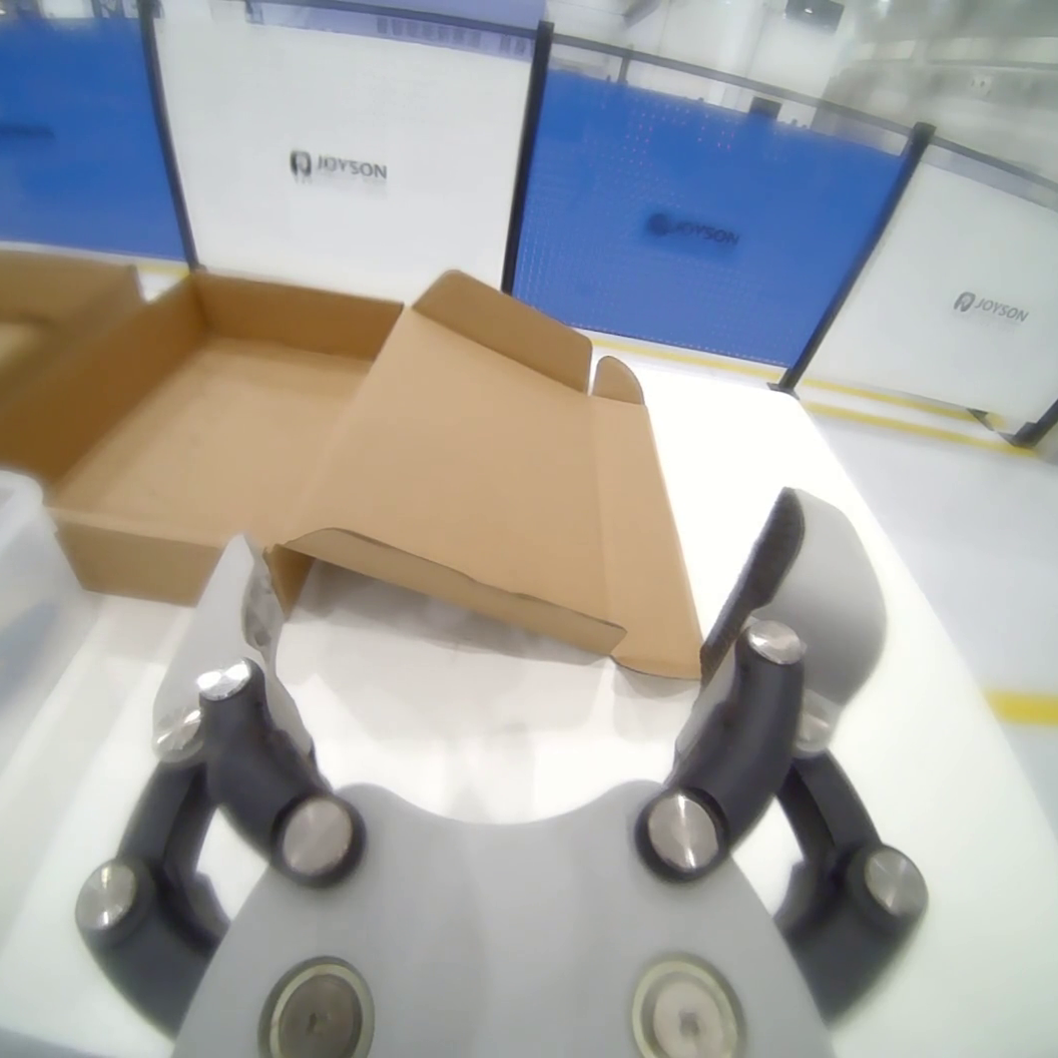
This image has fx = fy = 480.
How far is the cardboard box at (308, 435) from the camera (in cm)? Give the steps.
Physical size ≈ 48.8 cm
Opposite edges: (19, 393), (665, 489)
Size in pixels = √((665 − 19)² + (489 − 393)²) = 653 px
Distance = focal length × physical size ÷ size in pixels = 480 × 48.8 ÷ 653 = 35.9 cm
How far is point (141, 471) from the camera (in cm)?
35.4
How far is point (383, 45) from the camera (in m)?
1.678
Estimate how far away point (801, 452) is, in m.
0.519
